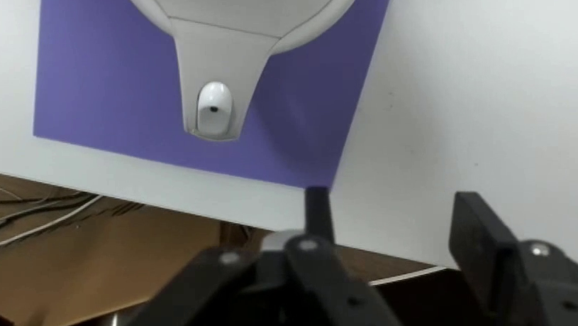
Is the small white lever switch near (214, 108) more distant from the camera than 5 inches? Yes.
Find the depth of the spot at pixel (161, 49). 16.3 inches.
Which one is less deep in the scene, the spot at pixel (144, 231) or the spot at pixel (320, 209)? The spot at pixel (320, 209).
How much is the distance from the small white lever switch near (214, 108) to the spot at pixel (387, 76)? 8.4 inches.
